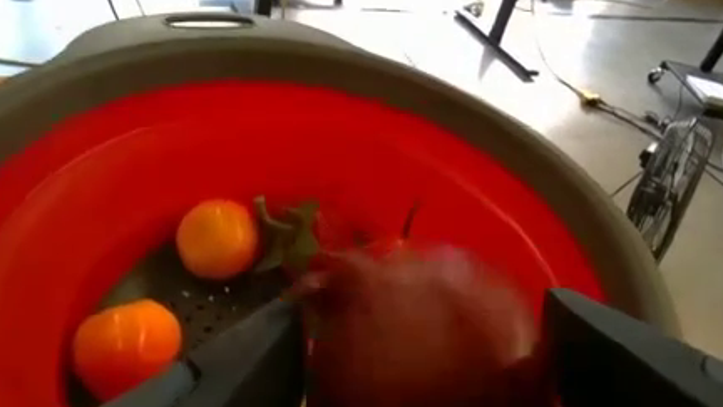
Check if the point at (347, 334) is closer to camera than the point at (41, 34). Reply YES or NO.
Answer:
YES
Give me the depth of the dark red fruit near (425, 349). Give it in cm. No need to be exact.
Answer:
around 9 centimetres
depth of the point at (698, 141)
Give it in cm. No need to be exact.
Answer:
around 150 centimetres
